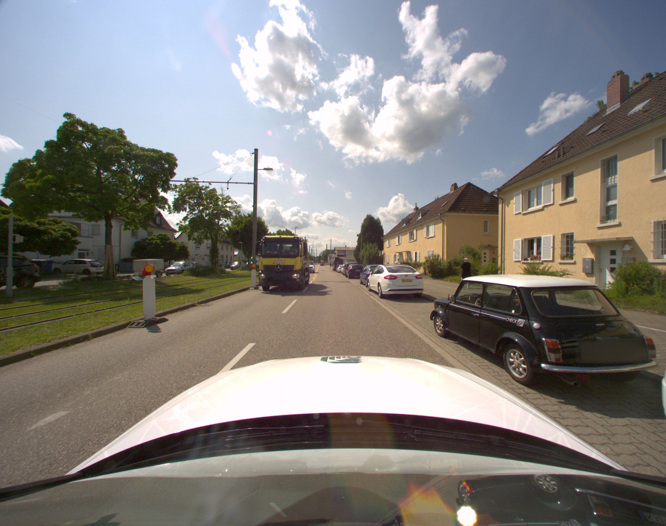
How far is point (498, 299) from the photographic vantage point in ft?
12.4

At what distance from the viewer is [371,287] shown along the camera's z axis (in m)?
13.5

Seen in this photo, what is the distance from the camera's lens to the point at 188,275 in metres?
24.9

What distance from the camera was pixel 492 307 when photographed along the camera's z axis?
3830mm

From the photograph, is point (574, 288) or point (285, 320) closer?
point (574, 288)

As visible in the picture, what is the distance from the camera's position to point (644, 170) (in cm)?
911

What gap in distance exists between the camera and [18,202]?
12398mm

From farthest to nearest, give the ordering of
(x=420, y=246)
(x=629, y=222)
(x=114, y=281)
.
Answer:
(x=420, y=246) > (x=114, y=281) > (x=629, y=222)

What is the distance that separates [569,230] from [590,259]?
71.5 inches

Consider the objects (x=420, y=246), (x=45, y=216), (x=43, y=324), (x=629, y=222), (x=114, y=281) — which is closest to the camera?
(x=43, y=324)

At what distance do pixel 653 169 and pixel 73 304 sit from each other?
72.6 ft

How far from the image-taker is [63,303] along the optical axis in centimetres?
974

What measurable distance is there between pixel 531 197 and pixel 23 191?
91.9ft

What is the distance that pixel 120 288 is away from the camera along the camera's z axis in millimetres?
15179

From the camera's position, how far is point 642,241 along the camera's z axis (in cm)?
916

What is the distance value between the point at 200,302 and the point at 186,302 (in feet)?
1.49

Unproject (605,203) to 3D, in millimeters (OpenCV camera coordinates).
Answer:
(11340, -2418, 10547)

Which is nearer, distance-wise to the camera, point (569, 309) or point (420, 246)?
point (569, 309)

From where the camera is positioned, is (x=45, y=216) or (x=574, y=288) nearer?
(x=574, y=288)

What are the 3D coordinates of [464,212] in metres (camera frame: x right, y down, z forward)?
(12.25, -4.63, 23.98)

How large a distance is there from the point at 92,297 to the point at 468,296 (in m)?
15.7

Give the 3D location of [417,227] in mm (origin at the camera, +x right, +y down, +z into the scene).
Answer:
(10045, -4199, 31145)

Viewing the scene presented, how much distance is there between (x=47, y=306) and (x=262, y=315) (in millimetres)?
8585
